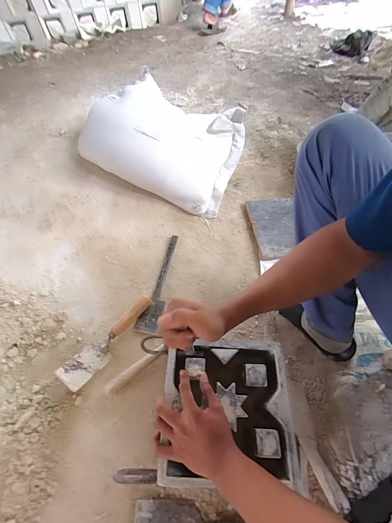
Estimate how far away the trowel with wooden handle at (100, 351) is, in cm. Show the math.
Edges: (60, 381), (152, 301)
Actual span across the view ≈ 31.0 cm
Span in the image = √((152 − 60)² + (381 − 301)²) = 122 px
Focal length ≈ 230 px
Distance from the camera = focal length × actual span / span in the image = 230 × 31.0 / 122 = 58.4 cm
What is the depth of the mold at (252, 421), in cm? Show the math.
Edges: (212, 343), (212, 488)
Actual span across the view ≈ 29.1 cm
Span in the image = 488 − 343 = 145 px
Distance from the camera = focal length × actual span / span in the image = 230 × 29.1 / 145 = 46.2 cm
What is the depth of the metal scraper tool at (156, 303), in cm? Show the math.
Edges: (177, 236), (142, 333)
Actual span across the view ≈ 30.6 cm
Span in the image = √((177 − 142)² + (333 − 236)²) = 103 px
Distance from the camera = focal length × actual span / span in the image = 230 × 30.6 / 103 = 68.3 cm
